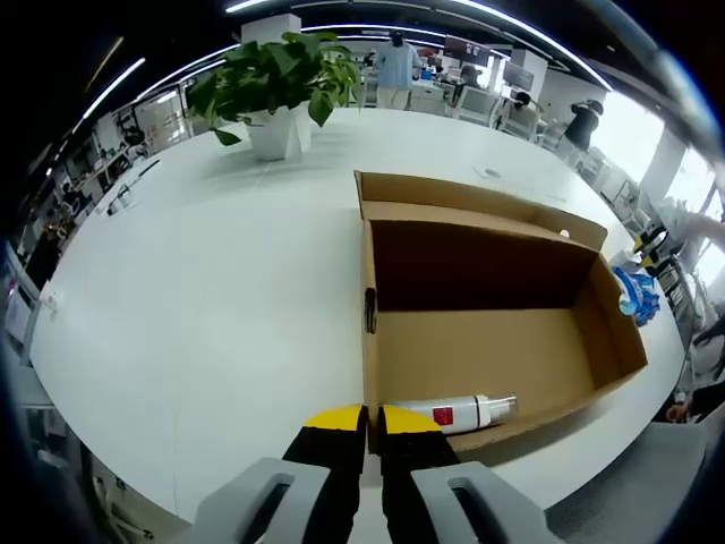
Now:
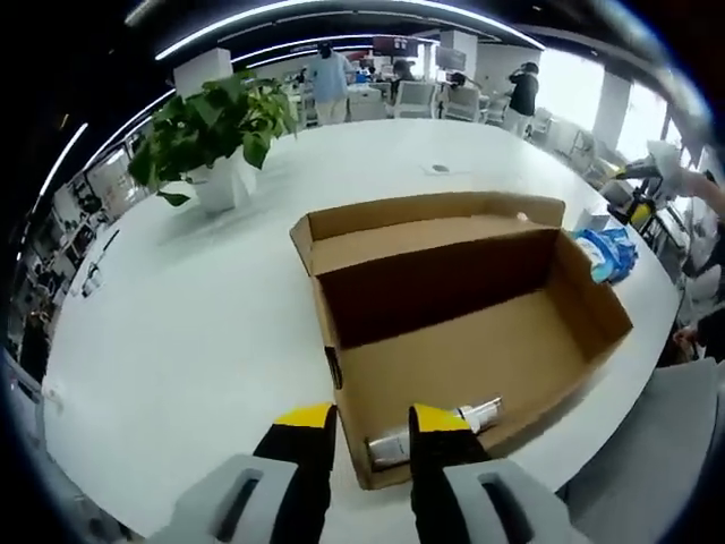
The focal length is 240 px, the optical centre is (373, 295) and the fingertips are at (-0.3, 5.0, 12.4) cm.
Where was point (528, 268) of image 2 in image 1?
[562, 282]
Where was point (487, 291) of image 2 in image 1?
[520, 294]
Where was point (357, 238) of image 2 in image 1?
[408, 207]
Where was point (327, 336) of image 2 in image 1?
[370, 278]
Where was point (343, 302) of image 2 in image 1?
[387, 257]
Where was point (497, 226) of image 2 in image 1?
[542, 233]
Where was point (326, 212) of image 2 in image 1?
[383, 176]
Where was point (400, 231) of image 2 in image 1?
[451, 212]
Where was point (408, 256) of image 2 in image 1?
[458, 229]
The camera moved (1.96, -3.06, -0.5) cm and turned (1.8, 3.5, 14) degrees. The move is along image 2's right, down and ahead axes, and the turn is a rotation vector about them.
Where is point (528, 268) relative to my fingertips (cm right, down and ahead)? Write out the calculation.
Same point in image 1: (562, 282)
Lens distortion: too large to triangulate
Estimated depth ≈ 25.4 cm
Right of the camera ≈ 19.4 cm
Down from the camera ≈ -3.5 cm
Offset = (right, down, depth) − fingertips = (19.4, -3.5, 25.4) − (-0.3, 5.0, 12.4) = (19.7, -8.5, 13.0) cm
Would closing now pinch that exact spot? no
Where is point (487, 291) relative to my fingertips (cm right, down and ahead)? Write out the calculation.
Same point in image 1: (520, 294)
Lens distortion: too large to triangulate
Estimated depth ≈ 26.0 cm
Right of the camera ≈ 13.4 cm
Down from the camera ≈ -0.4 cm
Offset = (right, down, depth) − fingertips = (13.4, -0.4, 26.0) − (-0.3, 5.0, 12.4) = (13.7, -5.4, 13.6) cm
Would closing now pinch that exact spot? no
